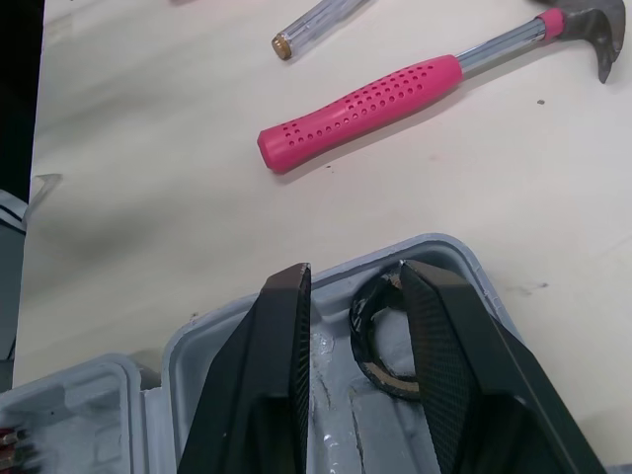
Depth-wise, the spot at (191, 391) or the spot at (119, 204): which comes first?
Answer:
The spot at (191, 391).
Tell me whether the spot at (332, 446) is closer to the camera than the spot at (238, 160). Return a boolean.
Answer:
True
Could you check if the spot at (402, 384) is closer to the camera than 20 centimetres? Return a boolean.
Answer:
True
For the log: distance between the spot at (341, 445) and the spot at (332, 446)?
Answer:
~0.3 centimetres.
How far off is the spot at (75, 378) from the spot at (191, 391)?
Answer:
~4.7 centimetres.
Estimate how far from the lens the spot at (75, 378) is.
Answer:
~15.2 centimetres.
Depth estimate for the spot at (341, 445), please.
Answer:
~14.0 centimetres.
